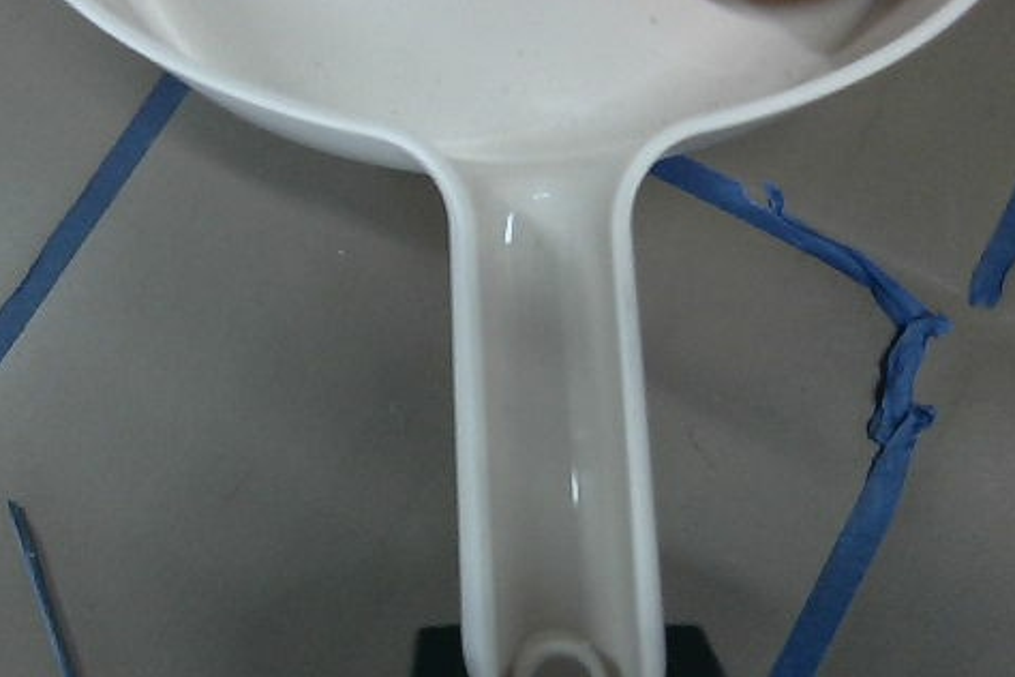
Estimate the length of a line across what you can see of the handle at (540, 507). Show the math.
True span ≈ 2.7 cm
Edge pixels: (461, 510), (650, 503)
Span in pixels = √((650 - 461)² + (510 - 503)²) = 189 px
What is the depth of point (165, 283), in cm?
29.2
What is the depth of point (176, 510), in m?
0.275
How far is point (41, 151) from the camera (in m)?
0.304
